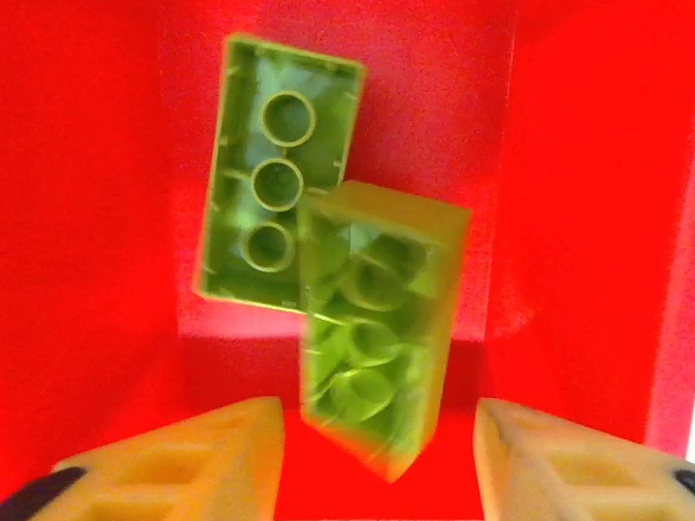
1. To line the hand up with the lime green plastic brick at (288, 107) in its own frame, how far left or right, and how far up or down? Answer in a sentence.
Move 22 millimeters to the left and 54 millimeters up.
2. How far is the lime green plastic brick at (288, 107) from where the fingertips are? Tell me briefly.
Looks like 73 millimeters.
